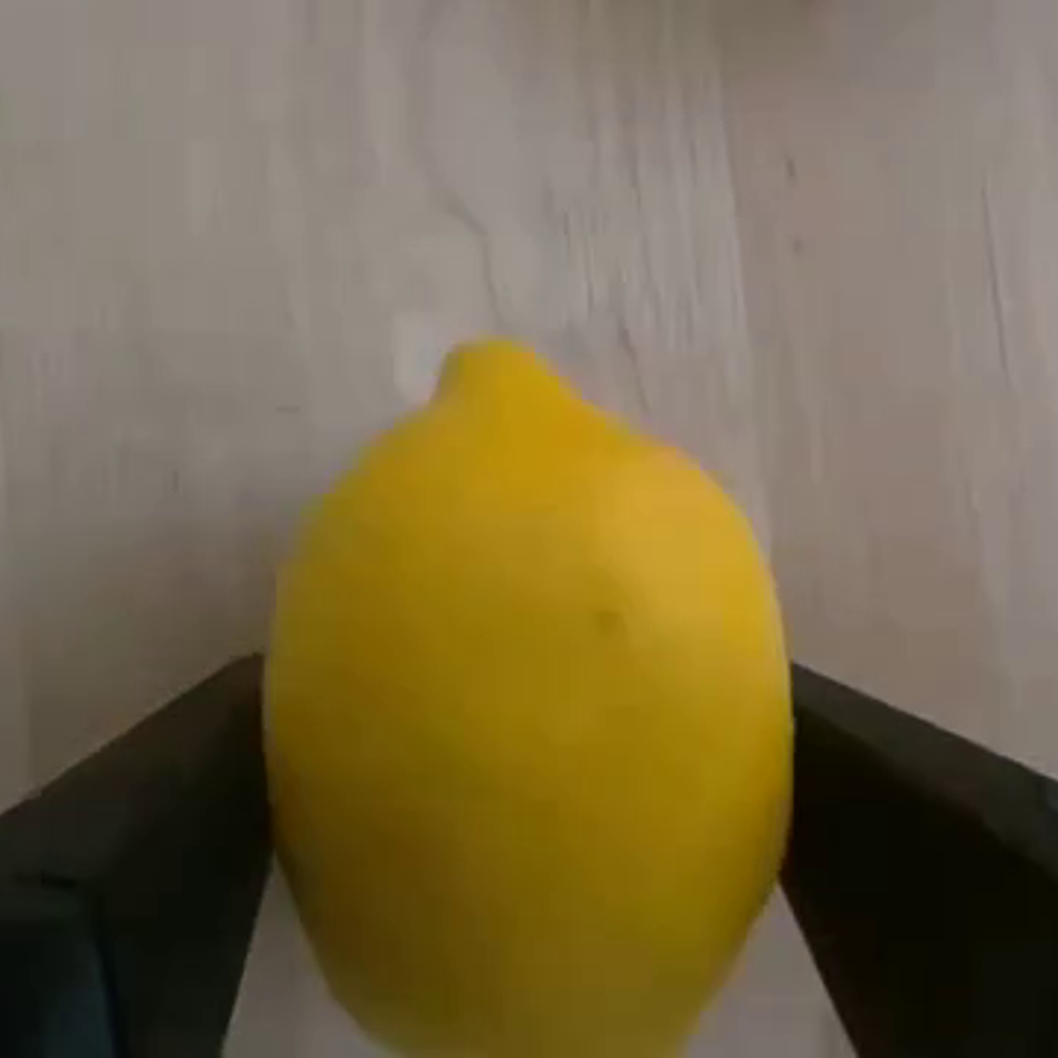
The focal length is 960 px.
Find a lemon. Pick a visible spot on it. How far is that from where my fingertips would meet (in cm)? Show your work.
Where the fingertips would meet: pixel (520, 695), depth: about 10.9 cm
Lemon: pixel (527, 706), depth: about 7.4 cm
Ahead = object depth - fingertip depth = 7.4 - 10.9 = -3.5 cm
Right of the fingertips: about -0.3 cm
Down from the fingertips: about -0.5 cm
Total distance = sqrt(ahead^2 + right^2 + down^2) = sqrt((-3.5)^2 + (-0.3)^2 + (-0.5)^2) = 3.5 cm
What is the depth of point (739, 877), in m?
0.078
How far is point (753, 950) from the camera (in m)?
0.121
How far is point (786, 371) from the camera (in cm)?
12.5
